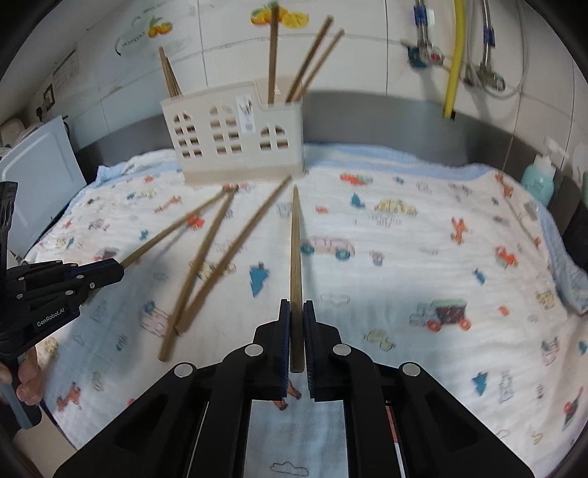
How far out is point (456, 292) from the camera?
0.524 ft

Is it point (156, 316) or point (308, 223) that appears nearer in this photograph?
point (156, 316)

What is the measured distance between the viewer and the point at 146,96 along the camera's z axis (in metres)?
0.333

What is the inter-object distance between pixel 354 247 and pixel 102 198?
1.632 feet

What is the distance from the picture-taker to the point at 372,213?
0.793 feet

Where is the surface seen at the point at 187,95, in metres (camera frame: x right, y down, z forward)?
(-0.135, -0.197, 0.214)

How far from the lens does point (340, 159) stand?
0.343 metres

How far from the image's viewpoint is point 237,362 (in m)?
0.071

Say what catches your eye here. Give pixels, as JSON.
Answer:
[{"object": "yellow hose", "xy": [456, 59]}, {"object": "white board", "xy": [40, 184]}]

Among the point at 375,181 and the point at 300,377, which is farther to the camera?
the point at 375,181

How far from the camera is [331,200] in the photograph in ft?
0.861

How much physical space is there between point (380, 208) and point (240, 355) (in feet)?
0.747

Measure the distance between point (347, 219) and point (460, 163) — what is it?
333 millimetres

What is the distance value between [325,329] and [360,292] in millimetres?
86

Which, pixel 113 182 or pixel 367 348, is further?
pixel 113 182

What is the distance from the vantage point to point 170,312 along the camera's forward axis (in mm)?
166

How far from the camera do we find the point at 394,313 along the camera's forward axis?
156mm

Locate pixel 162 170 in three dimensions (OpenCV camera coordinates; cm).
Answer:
(-26.5, -16.1, 38.2)
